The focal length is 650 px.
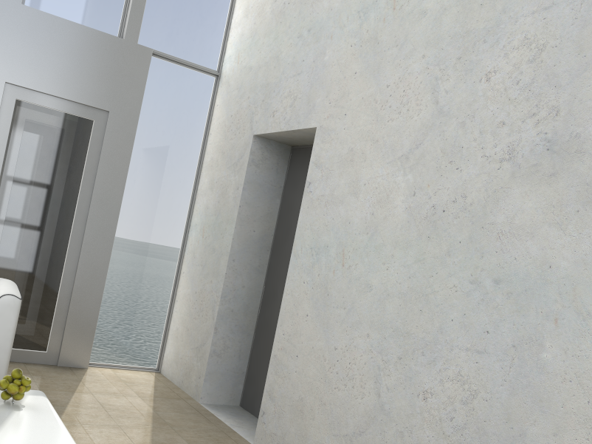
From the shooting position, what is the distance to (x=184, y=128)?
5.74 metres

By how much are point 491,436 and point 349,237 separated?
143 cm

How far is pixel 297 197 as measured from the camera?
5.00 meters

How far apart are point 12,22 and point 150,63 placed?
1087 millimetres

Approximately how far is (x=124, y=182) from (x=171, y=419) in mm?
2035

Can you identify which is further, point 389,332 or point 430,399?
point 389,332

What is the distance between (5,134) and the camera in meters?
4.91

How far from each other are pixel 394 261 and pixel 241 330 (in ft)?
6.77

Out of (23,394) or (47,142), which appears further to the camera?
(47,142)

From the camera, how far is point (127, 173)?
5.39 m

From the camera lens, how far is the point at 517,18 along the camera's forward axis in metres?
3.01

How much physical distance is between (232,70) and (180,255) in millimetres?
1670

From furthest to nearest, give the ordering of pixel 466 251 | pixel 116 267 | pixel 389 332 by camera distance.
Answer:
pixel 116 267
pixel 389 332
pixel 466 251

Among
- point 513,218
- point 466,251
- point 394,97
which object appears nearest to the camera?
point 513,218

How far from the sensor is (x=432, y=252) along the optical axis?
3159 millimetres

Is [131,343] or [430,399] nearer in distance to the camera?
[430,399]

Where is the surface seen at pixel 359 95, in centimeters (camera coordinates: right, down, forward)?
(38, -75, 394)

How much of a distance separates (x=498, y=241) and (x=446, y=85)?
35.8 inches

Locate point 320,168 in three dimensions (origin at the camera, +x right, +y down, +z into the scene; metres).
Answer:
(0.15, -0.34, 4.15)

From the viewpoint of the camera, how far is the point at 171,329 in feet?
18.6

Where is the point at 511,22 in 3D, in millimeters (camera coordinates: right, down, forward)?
(976, -901, 3033)

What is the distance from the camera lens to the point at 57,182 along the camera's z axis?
5.13 metres

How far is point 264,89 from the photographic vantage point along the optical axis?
16.5 ft
